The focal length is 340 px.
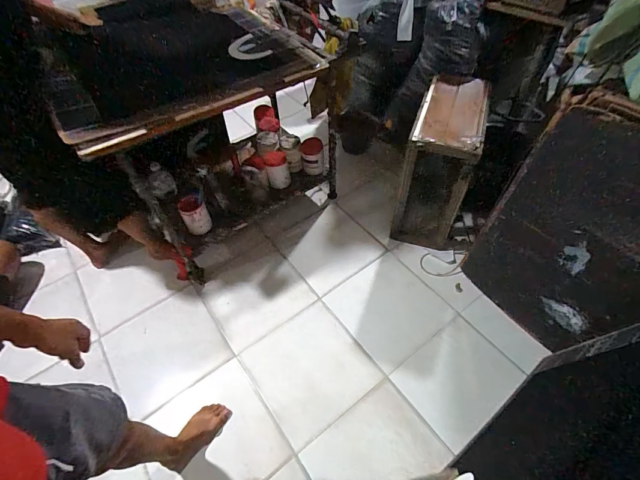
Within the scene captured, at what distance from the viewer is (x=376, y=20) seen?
5.236 ft

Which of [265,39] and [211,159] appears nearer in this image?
[265,39]

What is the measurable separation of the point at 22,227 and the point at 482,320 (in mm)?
2127

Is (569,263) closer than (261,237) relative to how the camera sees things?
Yes

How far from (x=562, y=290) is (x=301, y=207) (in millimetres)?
1118

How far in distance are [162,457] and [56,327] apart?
64.7cm

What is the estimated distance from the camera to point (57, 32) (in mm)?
1105

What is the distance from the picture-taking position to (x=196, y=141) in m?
1.71

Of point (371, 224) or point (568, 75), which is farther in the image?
point (371, 224)

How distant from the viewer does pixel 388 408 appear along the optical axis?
117.8cm

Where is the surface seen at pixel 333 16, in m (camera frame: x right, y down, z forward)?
(0.051, -0.850, 1.286)

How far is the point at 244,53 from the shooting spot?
4.031 feet

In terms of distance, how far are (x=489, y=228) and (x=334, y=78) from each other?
856 millimetres

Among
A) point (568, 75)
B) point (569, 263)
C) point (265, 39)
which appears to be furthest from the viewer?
point (265, 39)

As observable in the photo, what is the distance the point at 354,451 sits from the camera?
3.592 ft

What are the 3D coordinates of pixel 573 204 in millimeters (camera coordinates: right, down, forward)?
(793, -110, 1059)

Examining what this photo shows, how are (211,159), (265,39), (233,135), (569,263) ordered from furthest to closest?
(233,135) > (211,159) > (265,39) > (569,263)

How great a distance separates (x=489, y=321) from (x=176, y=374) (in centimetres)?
123.0

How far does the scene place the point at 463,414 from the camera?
1.14 m

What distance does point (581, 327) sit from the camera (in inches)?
45.82

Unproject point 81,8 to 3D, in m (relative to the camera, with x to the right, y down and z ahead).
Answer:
(-1.491, -1.450, 2.114)

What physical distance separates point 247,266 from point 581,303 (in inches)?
50.06

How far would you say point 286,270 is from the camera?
1.51m
